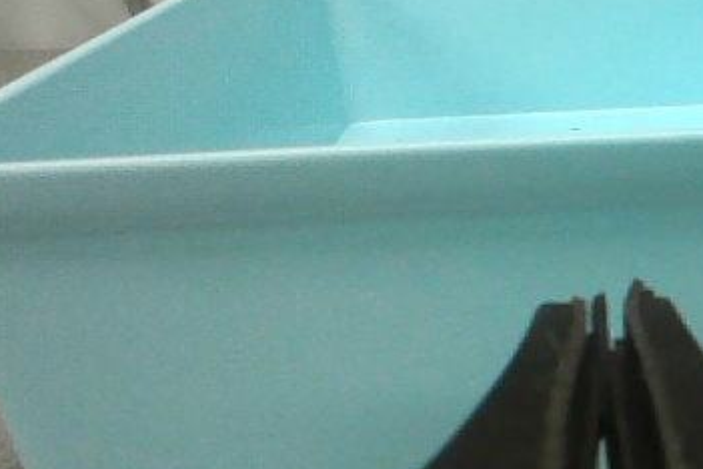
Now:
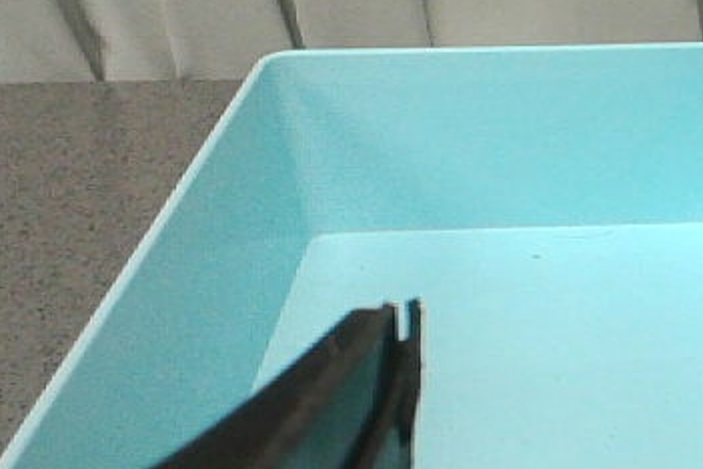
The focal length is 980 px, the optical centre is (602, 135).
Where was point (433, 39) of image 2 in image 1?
out of view
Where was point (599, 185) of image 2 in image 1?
[636, 64]
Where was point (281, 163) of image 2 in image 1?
[316, 31]
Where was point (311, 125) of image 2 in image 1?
[346, 1]
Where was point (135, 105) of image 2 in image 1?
hidden
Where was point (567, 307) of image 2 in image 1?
hidden
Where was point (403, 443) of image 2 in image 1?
on the gripper
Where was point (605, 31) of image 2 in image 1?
out of view
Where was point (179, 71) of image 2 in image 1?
hidden
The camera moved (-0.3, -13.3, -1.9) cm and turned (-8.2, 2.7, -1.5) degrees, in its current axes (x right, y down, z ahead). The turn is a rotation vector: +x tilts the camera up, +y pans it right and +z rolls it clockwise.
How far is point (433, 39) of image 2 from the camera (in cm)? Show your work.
Match in image 1: out of view, so can't triangulate
Depth by eye ≈ 68.4 cm
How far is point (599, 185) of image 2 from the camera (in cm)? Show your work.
Match in image 1: (636, 64)
Lens distortion: small
Corrected for the turn = (636, 64) rotated by (8.2, -2.7, 1.5) degrees = (594, -79)
Parallax in y = -79 − 185 = -264 px
Pixels from centre = -79 − 135 = -214 px
Depth = (focal length × move down − pixels from centre × move ahead) ÷ parallax = (980 × (-13.3) − (-214) × (-1.9)) ÷ (-264) = (-13034 − 406.6) ÷ (-264) = -13440.6 ÷ (-264) = 50.9 cm
